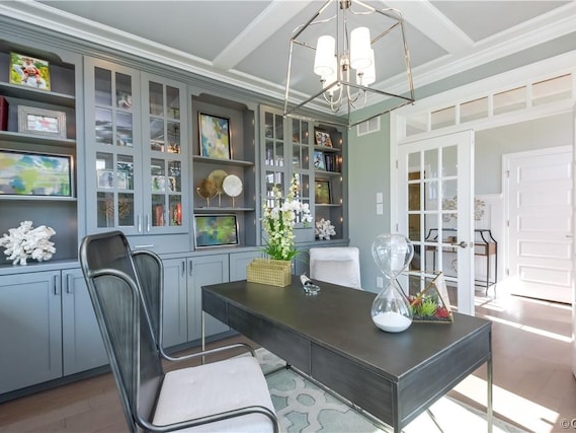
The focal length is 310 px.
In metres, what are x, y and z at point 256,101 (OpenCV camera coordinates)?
(-0.34, -1.28, 3.42)

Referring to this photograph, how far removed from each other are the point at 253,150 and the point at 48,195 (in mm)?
1854

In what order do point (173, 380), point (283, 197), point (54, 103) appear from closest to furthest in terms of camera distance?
point (173, 380), point (54, 103), point (283, 197)

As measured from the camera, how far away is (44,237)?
2319 millimetres

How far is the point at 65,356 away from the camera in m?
2.30

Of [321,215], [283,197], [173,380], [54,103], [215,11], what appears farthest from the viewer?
[321,215]

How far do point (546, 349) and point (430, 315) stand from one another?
7.65ft

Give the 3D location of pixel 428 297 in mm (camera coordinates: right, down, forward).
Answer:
(629, 361, 1330)

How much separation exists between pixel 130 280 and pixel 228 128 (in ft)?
9.44

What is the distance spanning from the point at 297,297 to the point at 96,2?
2346mm

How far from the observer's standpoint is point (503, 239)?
462 cm

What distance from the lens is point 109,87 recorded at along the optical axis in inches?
102

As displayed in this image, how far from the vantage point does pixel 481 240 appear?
15.6ft

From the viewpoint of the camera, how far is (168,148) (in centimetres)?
288

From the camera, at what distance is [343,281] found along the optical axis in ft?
10.2

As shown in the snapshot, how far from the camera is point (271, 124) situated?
11.6 feet

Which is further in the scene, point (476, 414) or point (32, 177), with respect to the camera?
point (32, 177)

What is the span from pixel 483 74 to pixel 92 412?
4105 mm

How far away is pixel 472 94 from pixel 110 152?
10.9 ft

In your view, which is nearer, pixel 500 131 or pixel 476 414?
pixel 476 414

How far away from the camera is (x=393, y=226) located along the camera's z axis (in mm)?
3624

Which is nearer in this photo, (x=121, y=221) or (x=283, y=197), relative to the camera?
(x=121, y=221)

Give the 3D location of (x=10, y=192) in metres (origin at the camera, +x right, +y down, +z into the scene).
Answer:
(-2.02, -0.18, 2.32)
